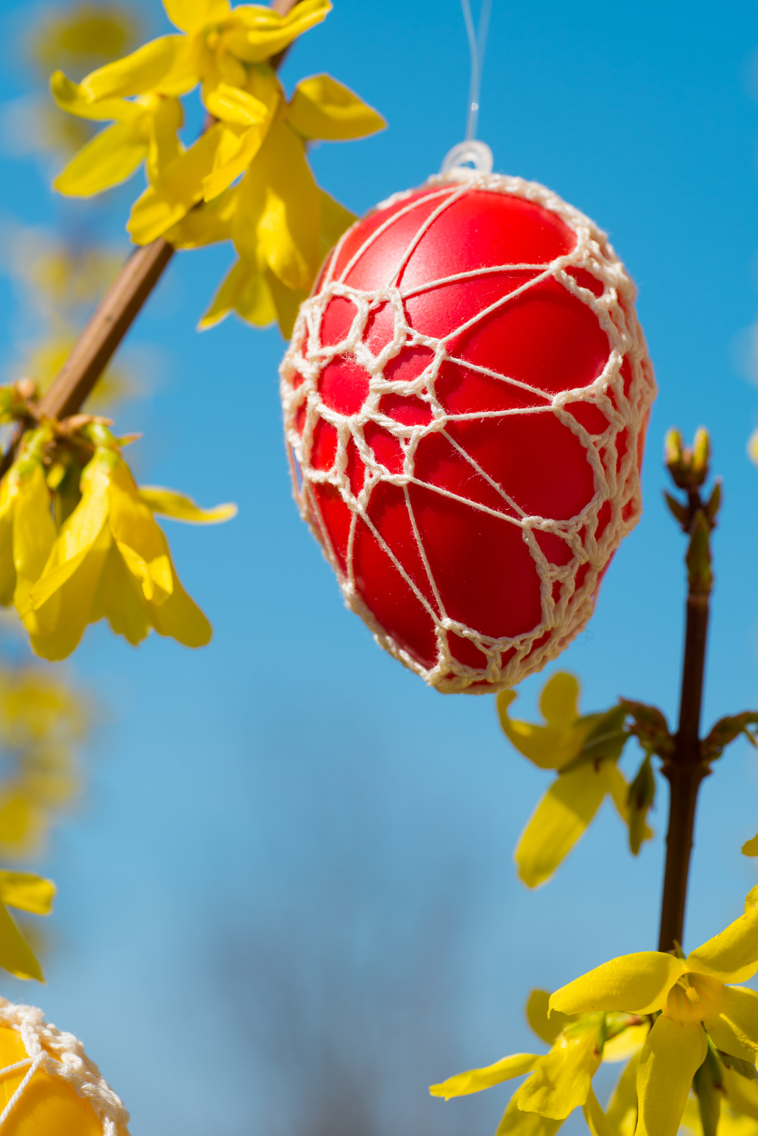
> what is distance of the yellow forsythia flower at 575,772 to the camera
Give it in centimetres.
19.2 centimetres.
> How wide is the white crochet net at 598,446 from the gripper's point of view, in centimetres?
3.8 centimetres.
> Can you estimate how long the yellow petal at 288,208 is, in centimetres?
1.9 centimetres.
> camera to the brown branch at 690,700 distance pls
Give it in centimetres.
18.6 centimetres.
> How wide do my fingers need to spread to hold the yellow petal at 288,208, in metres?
0.007 metres.
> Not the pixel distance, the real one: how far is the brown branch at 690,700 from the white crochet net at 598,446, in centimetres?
4.0 centimetres.
